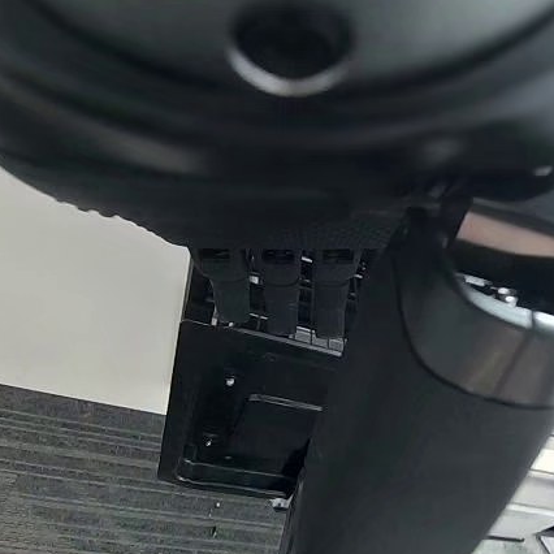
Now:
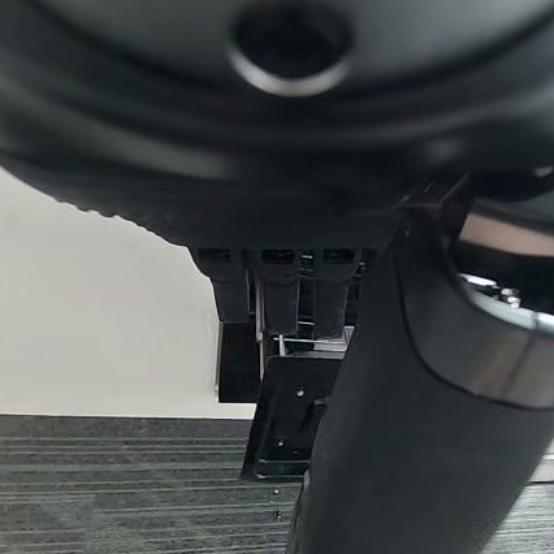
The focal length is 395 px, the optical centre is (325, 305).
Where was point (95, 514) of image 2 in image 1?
[12, 496]
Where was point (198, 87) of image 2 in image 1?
on the gripper
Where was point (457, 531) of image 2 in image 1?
on the gripper
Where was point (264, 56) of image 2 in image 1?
on the gripper
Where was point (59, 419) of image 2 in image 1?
out of view
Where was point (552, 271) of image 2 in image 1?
on the gripper
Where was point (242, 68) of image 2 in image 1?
on the gripper
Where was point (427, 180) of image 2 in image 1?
on the gripper
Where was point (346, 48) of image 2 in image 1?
on the gripper
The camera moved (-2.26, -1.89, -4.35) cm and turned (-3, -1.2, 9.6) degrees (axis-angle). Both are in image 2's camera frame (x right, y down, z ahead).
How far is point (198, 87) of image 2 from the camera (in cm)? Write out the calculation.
In image 1: it moves with the camera, so can't triangulate
Depth by eye ≈ 5.5 cm
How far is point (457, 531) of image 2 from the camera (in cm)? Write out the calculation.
In image 1: it moves with the camera, so can't triangulate
Depth by eye ≈ 7.7 cm
